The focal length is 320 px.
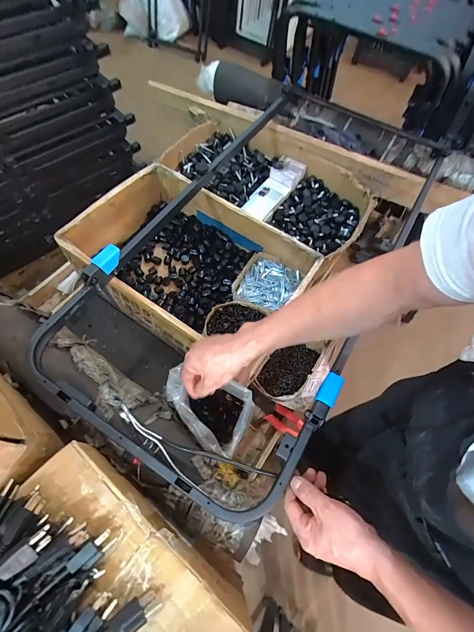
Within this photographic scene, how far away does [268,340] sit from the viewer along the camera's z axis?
0.473 meters

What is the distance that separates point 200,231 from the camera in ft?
2.991

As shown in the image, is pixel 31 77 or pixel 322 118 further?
pixel 31 77

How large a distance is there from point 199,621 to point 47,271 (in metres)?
1.723

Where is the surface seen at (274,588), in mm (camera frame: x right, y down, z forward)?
(135, 979, 1146)

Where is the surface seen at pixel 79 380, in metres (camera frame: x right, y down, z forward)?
(-0.273, 0.111, 0.552)

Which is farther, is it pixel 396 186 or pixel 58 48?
pixel 58 48

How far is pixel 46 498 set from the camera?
42.0 centimetres

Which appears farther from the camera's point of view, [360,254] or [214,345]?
[360,254]

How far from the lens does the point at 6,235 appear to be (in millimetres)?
1628

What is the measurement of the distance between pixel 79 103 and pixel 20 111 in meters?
0.249

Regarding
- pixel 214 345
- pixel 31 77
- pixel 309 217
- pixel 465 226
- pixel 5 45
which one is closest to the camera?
pixel 465 226

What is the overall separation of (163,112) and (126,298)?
0.869 m

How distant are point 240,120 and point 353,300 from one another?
87.4 centimetres

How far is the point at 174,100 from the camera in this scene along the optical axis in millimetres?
1086

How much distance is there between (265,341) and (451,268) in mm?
248

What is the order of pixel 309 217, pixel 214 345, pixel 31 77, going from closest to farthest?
pixel 214 345, pixel 309 217, pixel 31 77

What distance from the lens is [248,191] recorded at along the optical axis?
3.334ft

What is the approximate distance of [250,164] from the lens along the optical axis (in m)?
1.067

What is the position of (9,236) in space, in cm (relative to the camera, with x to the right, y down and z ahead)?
(-116.5, -40.5, 163.4)

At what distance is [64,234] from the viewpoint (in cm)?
72.1

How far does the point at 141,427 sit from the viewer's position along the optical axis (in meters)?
0.514

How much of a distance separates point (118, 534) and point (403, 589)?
13.57 inches
